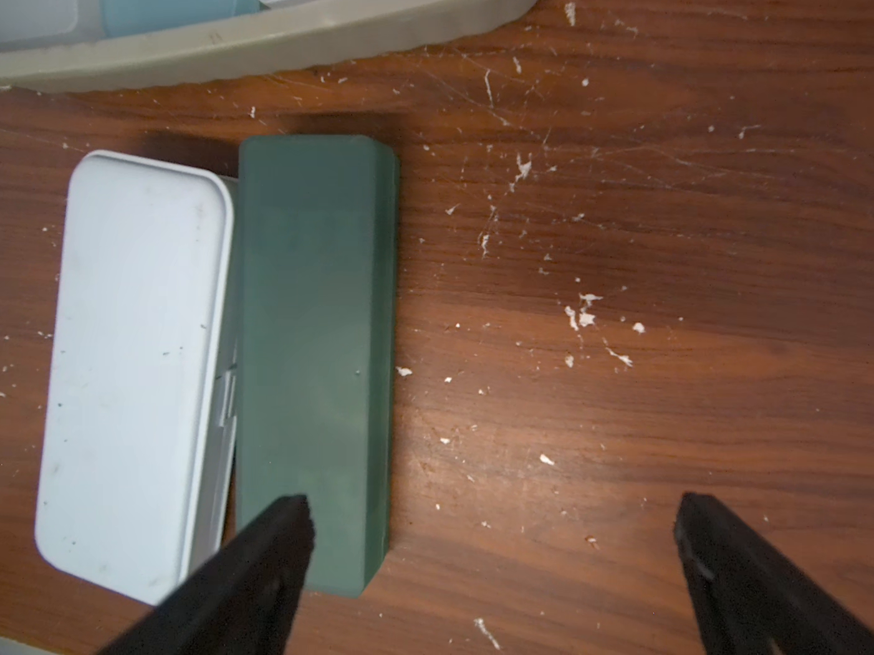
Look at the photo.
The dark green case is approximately 0.074 metres in width.
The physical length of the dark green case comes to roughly 0.195 metres.
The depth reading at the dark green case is 0.192 metres.
